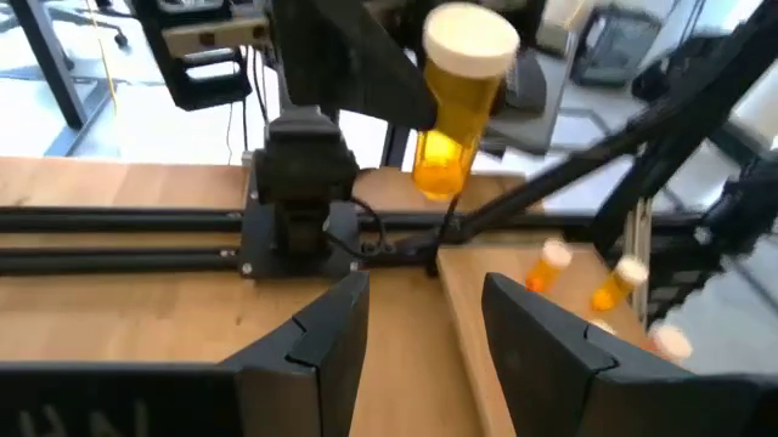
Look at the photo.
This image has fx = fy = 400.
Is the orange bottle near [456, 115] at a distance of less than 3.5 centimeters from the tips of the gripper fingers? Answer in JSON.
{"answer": false}
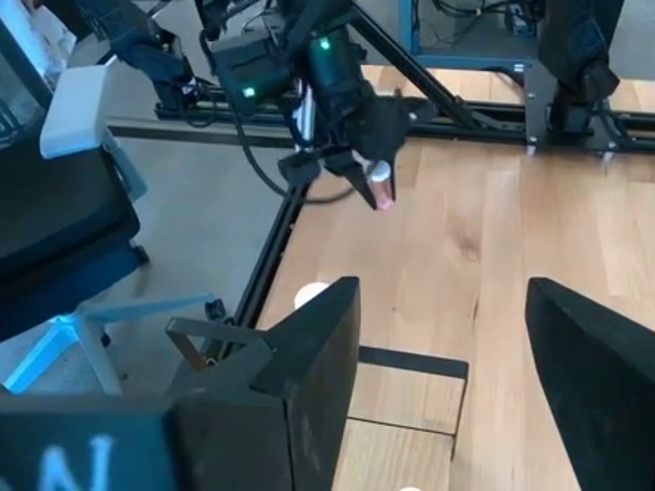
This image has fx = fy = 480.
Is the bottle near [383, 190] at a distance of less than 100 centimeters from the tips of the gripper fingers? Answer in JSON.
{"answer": true}
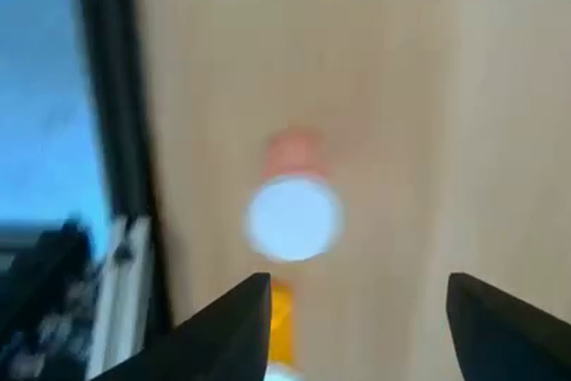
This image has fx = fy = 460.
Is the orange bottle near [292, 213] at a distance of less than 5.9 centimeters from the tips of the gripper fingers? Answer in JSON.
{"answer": true}
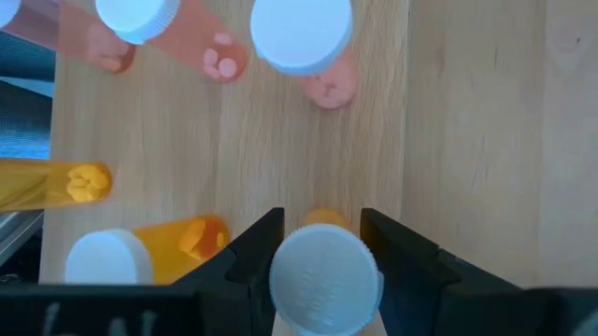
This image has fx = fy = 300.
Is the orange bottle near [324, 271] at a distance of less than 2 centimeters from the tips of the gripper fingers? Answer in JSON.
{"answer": false}
